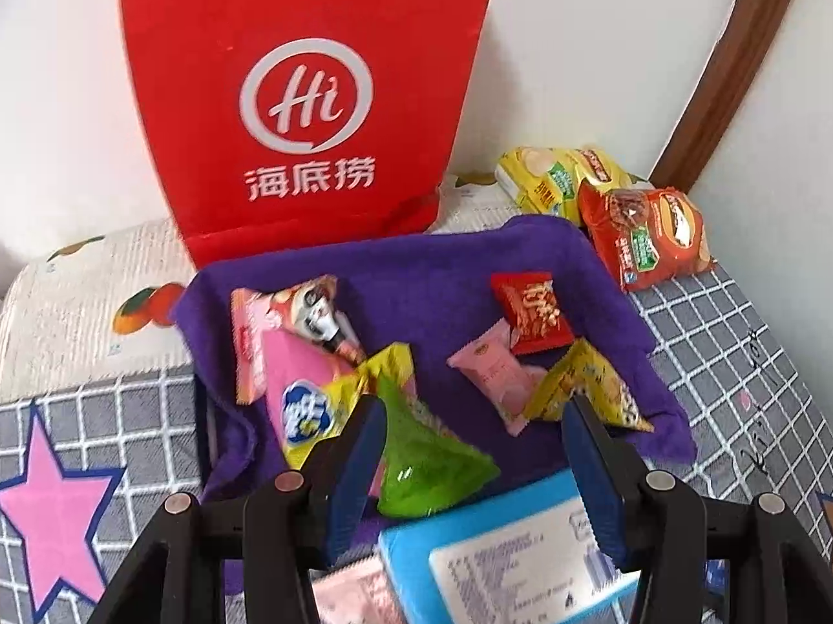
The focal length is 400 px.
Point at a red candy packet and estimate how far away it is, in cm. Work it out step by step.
Position in the image: (525, 295)
Edge pixels: (505, 316), (556, 301)
Apparent span = √((556 − 505)² + (316 − 301)²) = 53 px
Actual span ≈ 4.5 cm
Distance = focal length × actual span / apparent span = 400 × 4.5 / 53 = 34.0 cm
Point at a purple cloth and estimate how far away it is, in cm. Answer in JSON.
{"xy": [417, 289], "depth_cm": 32.1}
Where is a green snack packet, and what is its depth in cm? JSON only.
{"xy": [432, 470], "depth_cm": 18.1}
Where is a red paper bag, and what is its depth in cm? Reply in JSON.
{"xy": [303, 59], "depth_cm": 18.5}
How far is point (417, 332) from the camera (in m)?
0.303
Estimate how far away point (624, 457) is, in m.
0.083
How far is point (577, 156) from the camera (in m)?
0.427
